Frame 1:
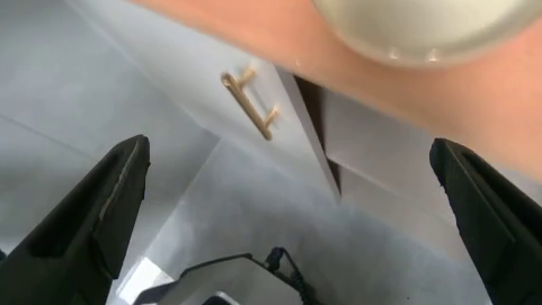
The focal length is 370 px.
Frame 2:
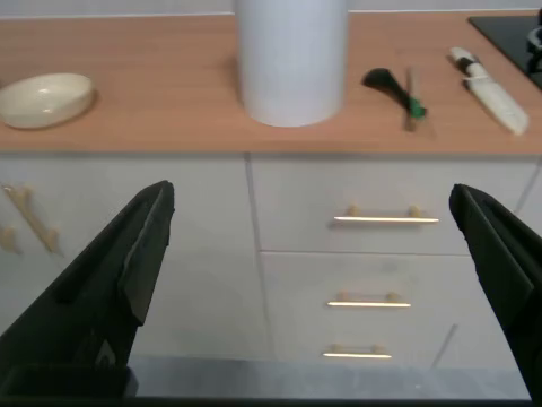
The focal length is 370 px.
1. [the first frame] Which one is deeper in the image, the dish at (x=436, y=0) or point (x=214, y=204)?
Point (x=214, y=204)
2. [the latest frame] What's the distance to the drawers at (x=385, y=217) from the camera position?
574 millimetres
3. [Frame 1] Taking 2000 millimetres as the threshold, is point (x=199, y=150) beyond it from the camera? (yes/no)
No
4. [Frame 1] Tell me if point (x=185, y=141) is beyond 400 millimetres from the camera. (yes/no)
Yes
